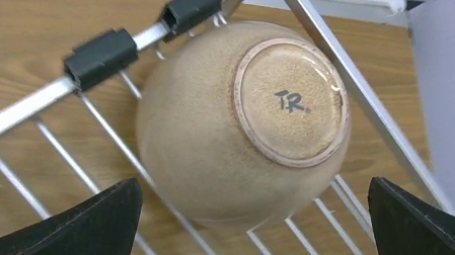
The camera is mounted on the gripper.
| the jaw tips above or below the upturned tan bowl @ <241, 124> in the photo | below |
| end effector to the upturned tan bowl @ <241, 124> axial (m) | 0.028 |
